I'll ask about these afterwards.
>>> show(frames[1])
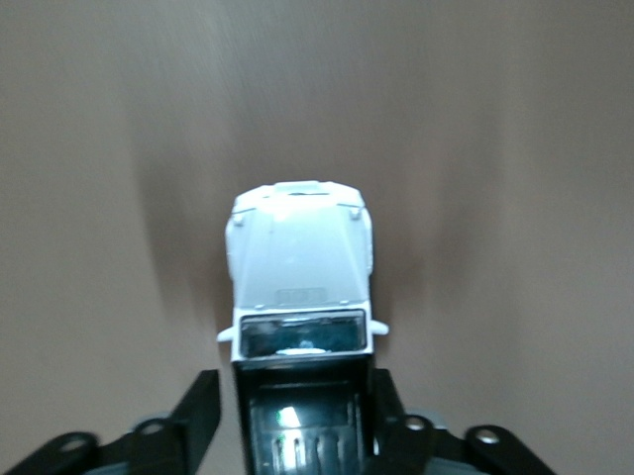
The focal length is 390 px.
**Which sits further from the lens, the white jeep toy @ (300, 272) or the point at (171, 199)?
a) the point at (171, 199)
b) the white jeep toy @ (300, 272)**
a) the point at (171, 199)

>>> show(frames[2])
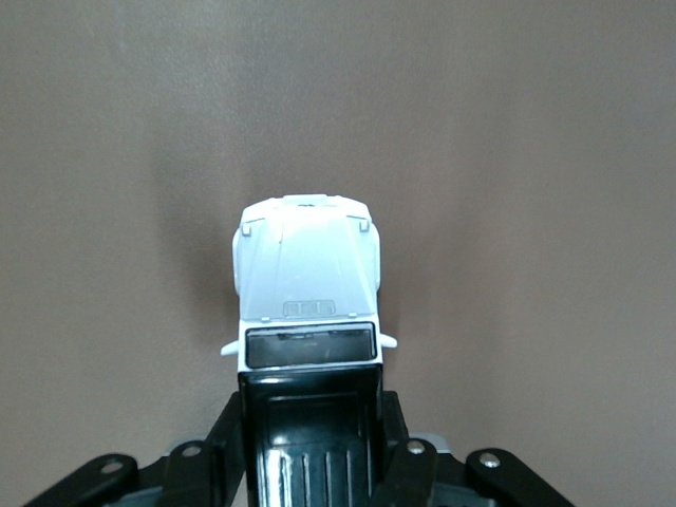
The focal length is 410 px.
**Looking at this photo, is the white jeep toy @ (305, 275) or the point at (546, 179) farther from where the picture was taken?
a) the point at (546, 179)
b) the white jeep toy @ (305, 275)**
a) the point at (546, 179)

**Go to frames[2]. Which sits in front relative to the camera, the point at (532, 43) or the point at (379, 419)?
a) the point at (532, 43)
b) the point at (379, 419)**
b) the point at (379, 419)

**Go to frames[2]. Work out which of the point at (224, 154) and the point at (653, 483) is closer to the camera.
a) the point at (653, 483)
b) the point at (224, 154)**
b) the point at (224, 154)

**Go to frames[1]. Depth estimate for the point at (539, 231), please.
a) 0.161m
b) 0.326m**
a) 0.161m

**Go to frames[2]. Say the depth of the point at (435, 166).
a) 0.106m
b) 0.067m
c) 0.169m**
c) 0.169m

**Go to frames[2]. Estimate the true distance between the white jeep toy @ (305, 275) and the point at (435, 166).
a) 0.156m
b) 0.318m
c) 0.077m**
c) 0.077m

